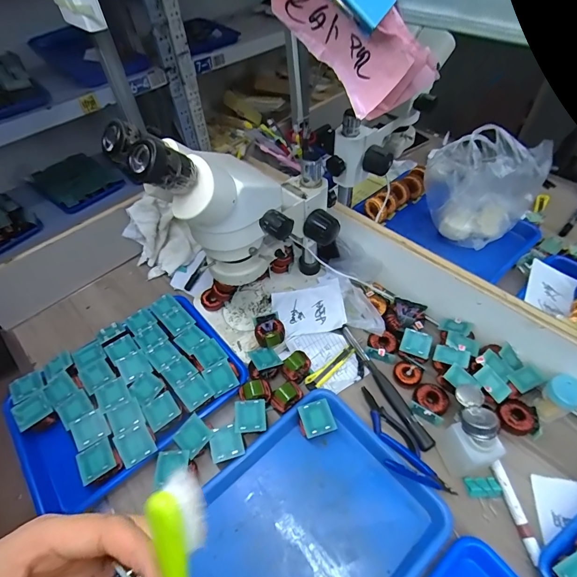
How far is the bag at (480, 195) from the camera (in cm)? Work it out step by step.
Edge pixels: (424, 171), (549, 170)
True span across the view ≈ 25.5 cm
Span in the image = √((549 - 424)² + (171 - 170)²) = 125 px
Focal length ≈ 350 px
Depth = focal length · true span / span in the image = 350 · 25.5 / 125 = 71.4 cm
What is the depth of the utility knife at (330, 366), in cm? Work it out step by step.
Edge pixels: (306, 387), (354, 350)
True span across the view ≈ 10.3 cm
Span in the image = √((354 - 306)² + (387 - 350)²) = 61 px
Depth = focal length · true span / span in the image = 350 · 10.3 / 61 = 59.1 cm
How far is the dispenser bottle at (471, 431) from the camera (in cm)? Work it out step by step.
Edge pixels: (470, 384), (470, 475)
True span across the view ≈ 12.4 cm
Span in the image = 475 - 384 = 91 px
Depth = focal length · true span / span in the image = 350 · 12.4 / 91 = 47.7 cm
